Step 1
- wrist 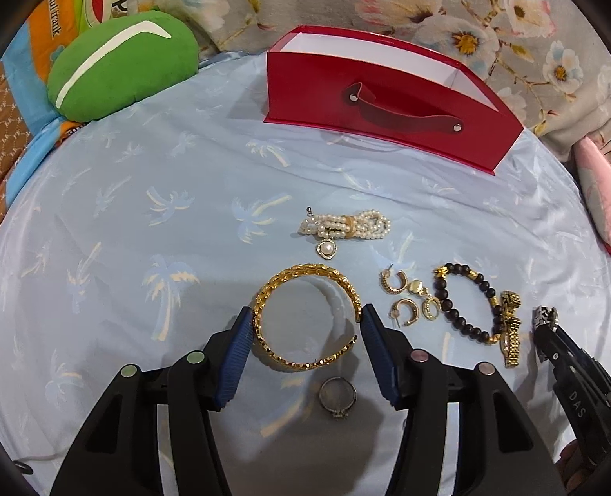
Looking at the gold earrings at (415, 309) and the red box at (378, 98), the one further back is the red box.
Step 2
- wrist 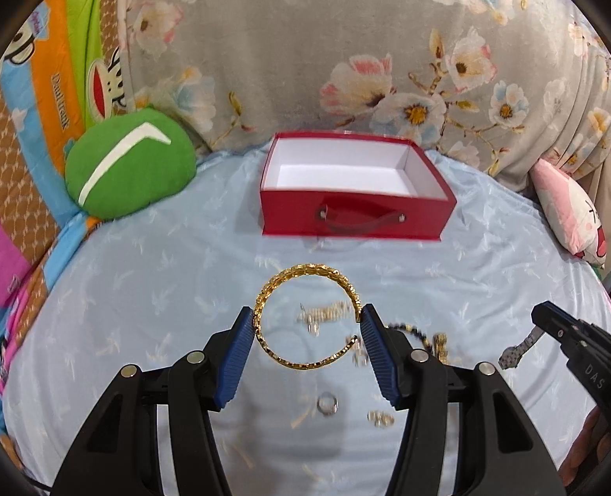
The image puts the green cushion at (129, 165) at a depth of 42.0 centimetres.
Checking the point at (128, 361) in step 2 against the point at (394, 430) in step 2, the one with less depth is the point at (394, 430) in step 2.
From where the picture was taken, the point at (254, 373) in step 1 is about 11.2 centimetres away.
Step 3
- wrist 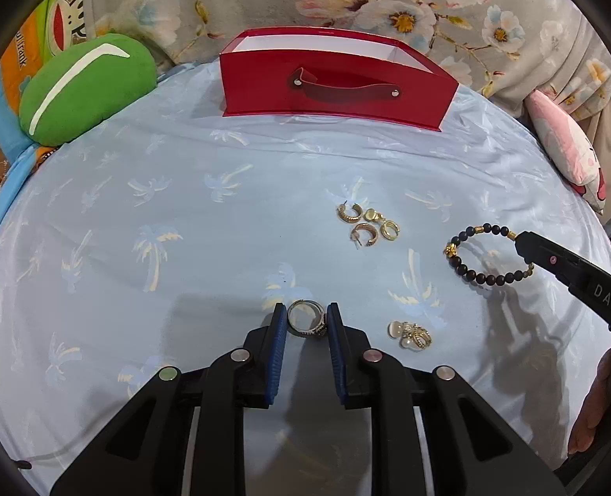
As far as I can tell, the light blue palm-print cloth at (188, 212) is 16.9 centimetres from the camera.
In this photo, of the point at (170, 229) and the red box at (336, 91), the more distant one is the red box at (336, 91).
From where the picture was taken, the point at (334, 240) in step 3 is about 16.2 centimetres away.
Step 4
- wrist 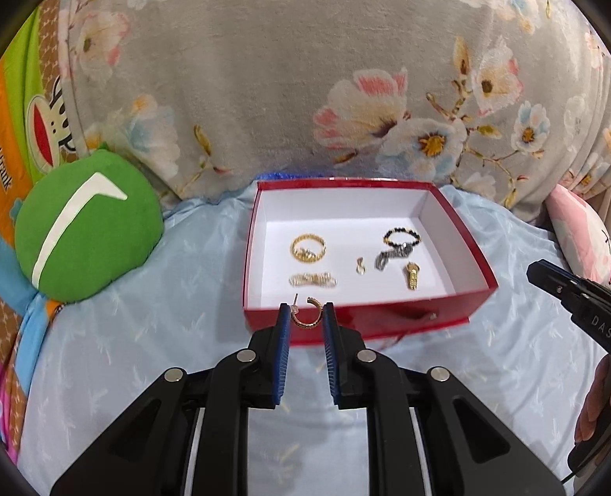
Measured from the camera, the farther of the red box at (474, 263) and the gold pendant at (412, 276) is the gold pendant.
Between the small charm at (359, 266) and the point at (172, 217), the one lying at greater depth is the point at (172, 217).
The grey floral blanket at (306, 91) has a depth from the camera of 35.6 centimetres.
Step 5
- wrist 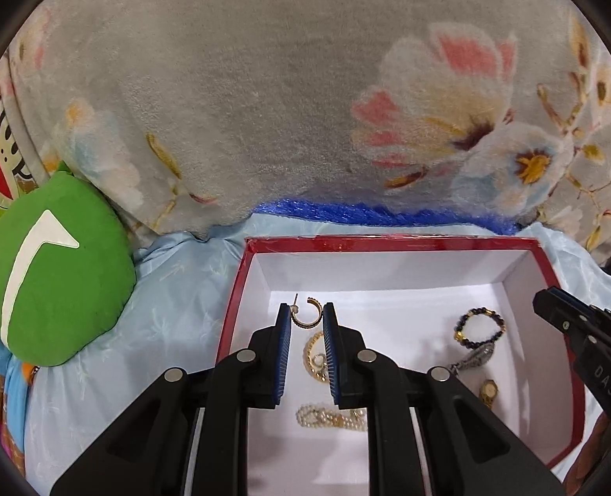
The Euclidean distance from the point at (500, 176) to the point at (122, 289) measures 56.3 centimetres.
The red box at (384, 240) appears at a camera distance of 20.6 centimetres.
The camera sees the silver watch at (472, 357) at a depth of 19.3 centimetres.
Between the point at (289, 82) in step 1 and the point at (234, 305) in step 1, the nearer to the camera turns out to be the point at (234, 305) in step 1.
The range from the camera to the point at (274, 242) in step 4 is 42.0 centimetres.
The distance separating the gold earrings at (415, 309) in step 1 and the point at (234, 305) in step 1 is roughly 11.1 centimetres.
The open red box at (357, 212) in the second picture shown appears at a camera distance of 36.7 centimetres.
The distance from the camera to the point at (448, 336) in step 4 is 29.1 centimetres.
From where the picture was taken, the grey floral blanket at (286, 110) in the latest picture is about 20.7 centimetres away.
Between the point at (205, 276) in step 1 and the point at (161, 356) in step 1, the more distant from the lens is the point at (205, 276) in step 1.
